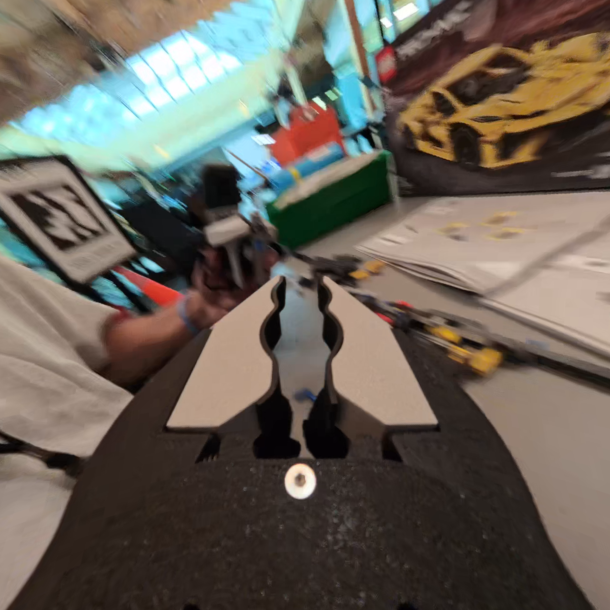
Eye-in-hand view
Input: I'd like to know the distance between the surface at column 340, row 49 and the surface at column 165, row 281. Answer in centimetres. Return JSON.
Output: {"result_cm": 555.4}
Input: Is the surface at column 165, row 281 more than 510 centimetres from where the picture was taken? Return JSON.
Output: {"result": false}
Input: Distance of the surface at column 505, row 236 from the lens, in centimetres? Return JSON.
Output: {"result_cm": 29.7}
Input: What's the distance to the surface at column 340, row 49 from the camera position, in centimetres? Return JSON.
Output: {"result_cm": 494.9}
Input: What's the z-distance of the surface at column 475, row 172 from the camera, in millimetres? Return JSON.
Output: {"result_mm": 414}
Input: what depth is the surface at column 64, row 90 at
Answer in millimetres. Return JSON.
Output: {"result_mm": 3694}
